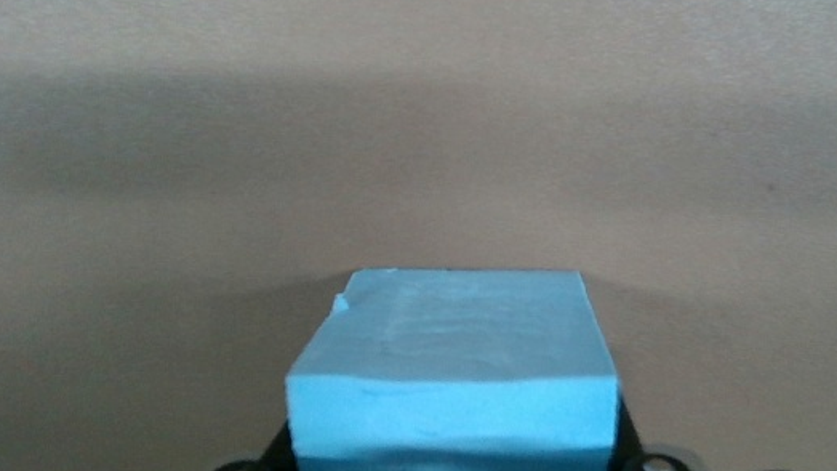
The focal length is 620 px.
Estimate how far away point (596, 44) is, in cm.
15.8
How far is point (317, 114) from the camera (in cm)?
15.9
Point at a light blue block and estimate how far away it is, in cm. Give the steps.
Pixel: (455, 396)
Endpoints: (290, 417), (616, 417)
Span in pixels = 616 - 290 = 326 px
True span ~ 6.1 cm
Distance from the camera = focal length * true span / span in pixels = 620 * 6.1 / 326 = 11.6 cm
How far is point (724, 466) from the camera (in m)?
0.184
